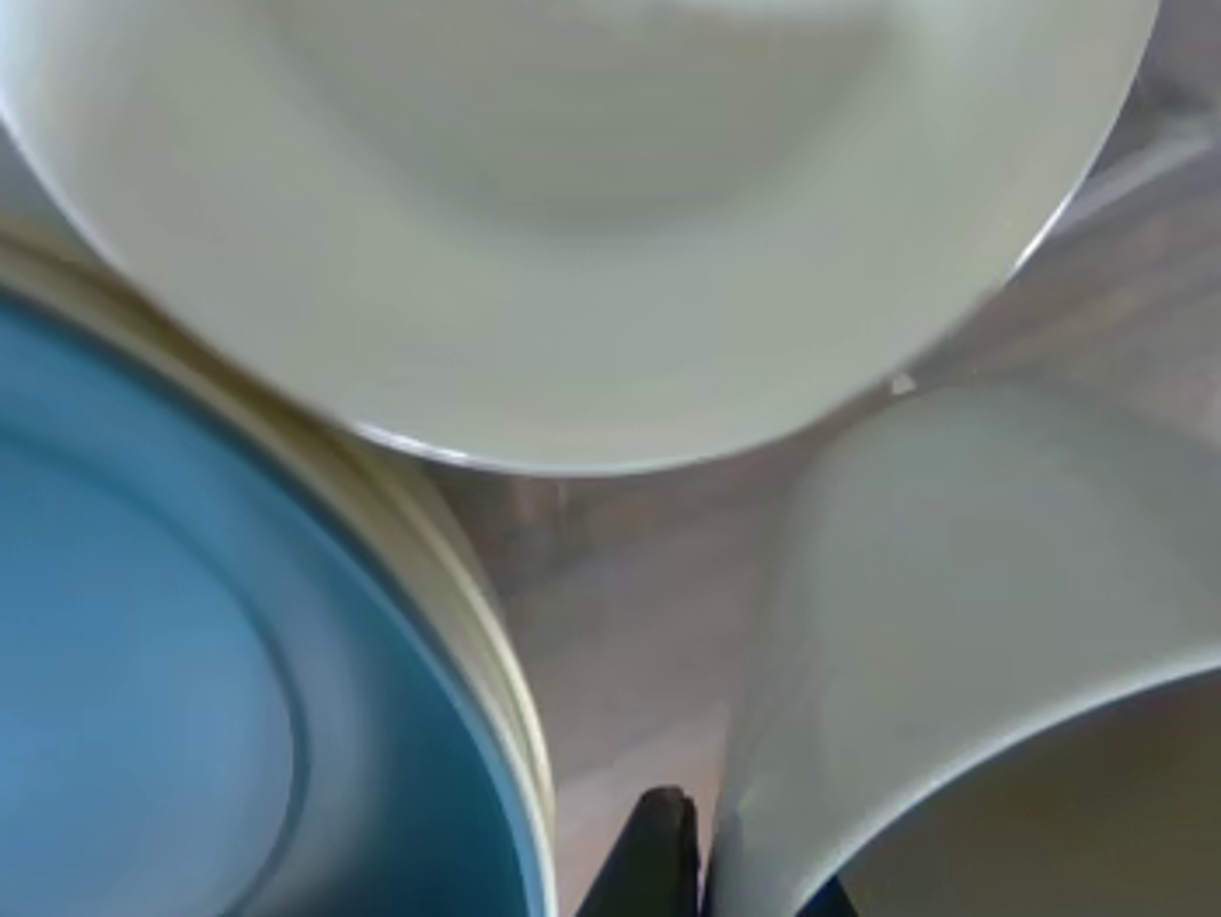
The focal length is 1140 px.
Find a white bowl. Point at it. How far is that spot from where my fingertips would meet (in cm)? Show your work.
Where the fingertips would meet: pixel (719, 846), depth ≈ 9.5 cm
White bowl: pixel (566, 116), depth ≈ 15.9 cm
Ahead = object depth - fingertip depth = 15.9 - 9.5 = 6.4 cm
Right of the fingertips ≈ -2.2 cm
Down from the fingertips ≈ -8.0 cm
Distance = √(ahead² + right² + down²) = √(6.4² + (-2.2)² + (-8.0)²) = 10.5 cm
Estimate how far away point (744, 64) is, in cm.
16.0
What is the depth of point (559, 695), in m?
0.228
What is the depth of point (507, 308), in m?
0.147
